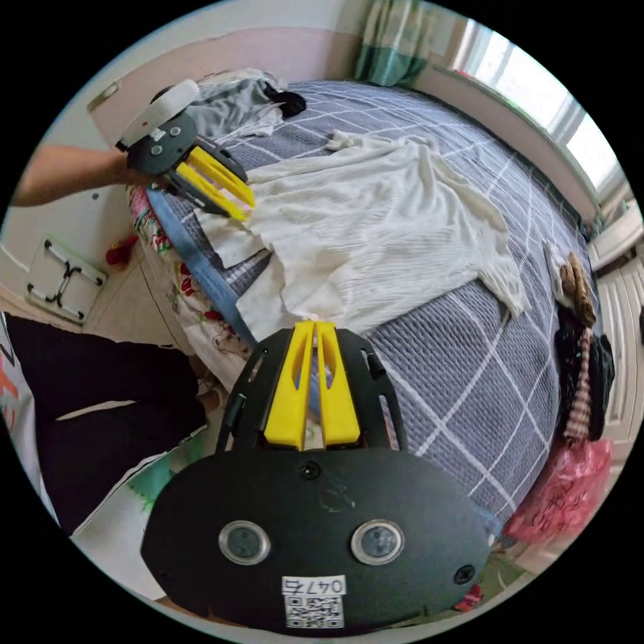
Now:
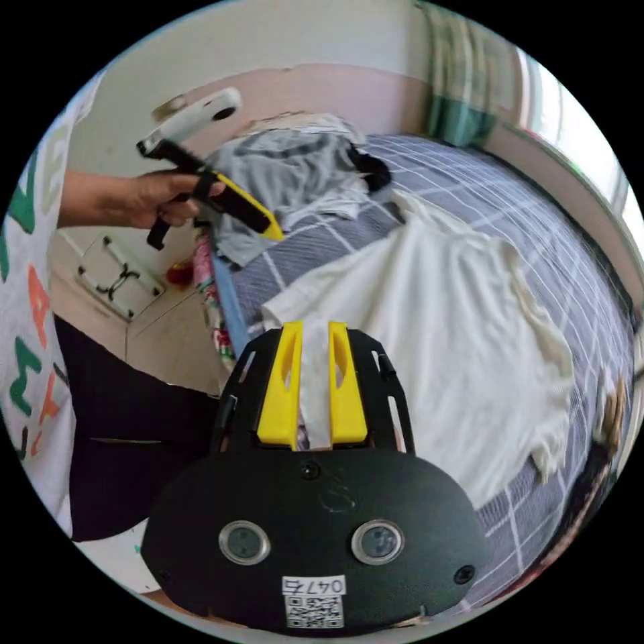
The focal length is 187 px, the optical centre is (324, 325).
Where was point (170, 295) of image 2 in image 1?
[113, 279]
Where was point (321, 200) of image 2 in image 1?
[241, 128]
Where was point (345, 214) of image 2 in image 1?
[263, 133]
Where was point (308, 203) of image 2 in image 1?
[229, 132]
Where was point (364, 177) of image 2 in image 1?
[279, 106]
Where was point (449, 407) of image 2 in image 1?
[375, 231]
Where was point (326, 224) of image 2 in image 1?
[245, 142]
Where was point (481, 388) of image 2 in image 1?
[405, 220]
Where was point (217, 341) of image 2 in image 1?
[155, 243]
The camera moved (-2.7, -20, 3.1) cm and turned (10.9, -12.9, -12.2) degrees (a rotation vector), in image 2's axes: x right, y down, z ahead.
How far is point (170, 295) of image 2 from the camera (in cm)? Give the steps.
Match in image 1: (113, 279)
Lens distortion: too large to triangulate
Depth ~ 111.0 cm
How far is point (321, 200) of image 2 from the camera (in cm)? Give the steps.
Match in image 1: (241, 128)
Lens distortion: too large to triangulate
Depth ~ 44.0 cm
